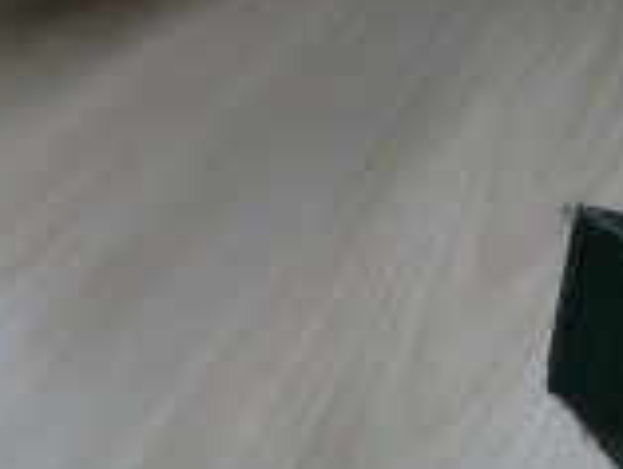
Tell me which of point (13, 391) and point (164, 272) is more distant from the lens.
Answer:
Point (164, 272)
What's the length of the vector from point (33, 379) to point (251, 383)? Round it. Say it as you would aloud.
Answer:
Four centimetres
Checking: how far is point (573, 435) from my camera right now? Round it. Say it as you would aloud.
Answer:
Seventeen centimetres
